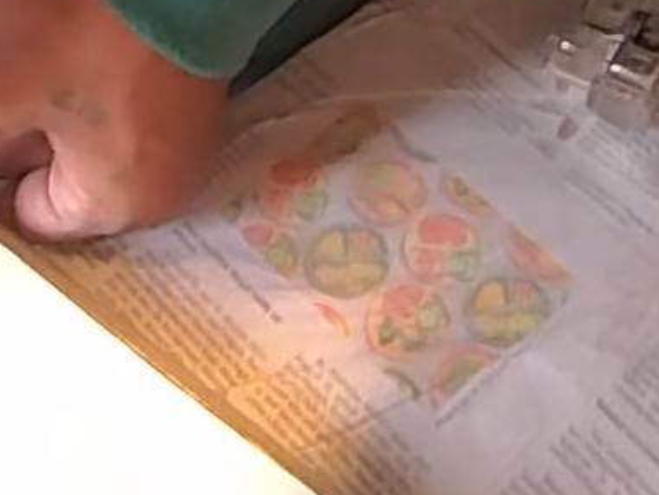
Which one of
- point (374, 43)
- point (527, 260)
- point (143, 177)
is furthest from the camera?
point (374, 43)

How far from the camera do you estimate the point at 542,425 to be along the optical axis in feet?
1.10

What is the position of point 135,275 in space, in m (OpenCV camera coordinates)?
(-0.061, 0.009, 0.362)

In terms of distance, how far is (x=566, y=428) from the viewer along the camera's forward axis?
33.5 cm

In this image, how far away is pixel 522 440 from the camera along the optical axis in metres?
0.34

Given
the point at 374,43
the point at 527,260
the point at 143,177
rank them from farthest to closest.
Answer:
the point at 374,43, the point at 527,260, the point at 143,177

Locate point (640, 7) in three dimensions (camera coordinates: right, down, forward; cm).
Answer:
(10.5, -8.1, 38.7)

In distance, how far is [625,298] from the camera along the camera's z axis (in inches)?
13.97

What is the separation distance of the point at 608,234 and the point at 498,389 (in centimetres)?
6.4

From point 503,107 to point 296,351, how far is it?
0.11m

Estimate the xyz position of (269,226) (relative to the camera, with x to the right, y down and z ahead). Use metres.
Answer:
(-0.019, -0.007, 0.371)

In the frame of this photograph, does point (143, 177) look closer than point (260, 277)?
Yes

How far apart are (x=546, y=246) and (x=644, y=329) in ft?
0.13

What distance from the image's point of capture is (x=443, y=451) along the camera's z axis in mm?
336

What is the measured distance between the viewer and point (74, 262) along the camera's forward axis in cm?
36.4

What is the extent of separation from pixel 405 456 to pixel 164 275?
0.09 metres

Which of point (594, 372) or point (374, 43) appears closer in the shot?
point (594, 372)

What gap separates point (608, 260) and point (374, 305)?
7.4 cm

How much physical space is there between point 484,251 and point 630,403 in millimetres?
63

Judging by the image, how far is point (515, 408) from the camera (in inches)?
13.33

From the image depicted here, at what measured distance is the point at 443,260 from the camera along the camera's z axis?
1.183ft

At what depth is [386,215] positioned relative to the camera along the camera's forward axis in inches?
14.56
